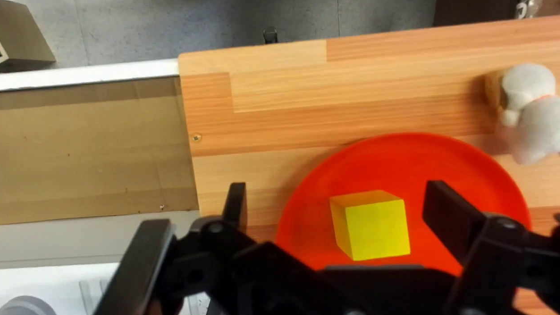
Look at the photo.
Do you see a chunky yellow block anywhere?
yes
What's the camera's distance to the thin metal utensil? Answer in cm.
no thin metal utensil visible
